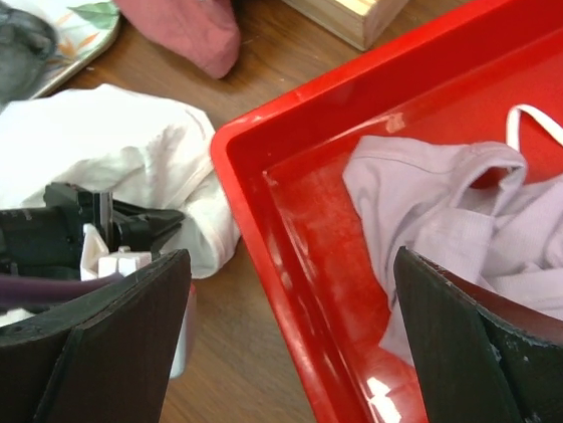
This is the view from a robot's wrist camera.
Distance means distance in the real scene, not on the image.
The Euclidean distance from the spot at (517, 407) to the spot at (272, 404) measures 11.5 inches.
In this image, the depth of the red plastic tray at (266, 154) is roughly 12.7 inches.
From where the picture was taken, the spot at (517, 407) is about 2.6 inches away.
The estimated distance from the red plastic tray at (266, 154) to the spot at (106, 170) is 4.8 inches.
A straight line from the spot at (450, 89) to the spot at (352, 229) would be 5.6 inches long.
The spot at (70, 323) sits 3.2 inches from the camera.
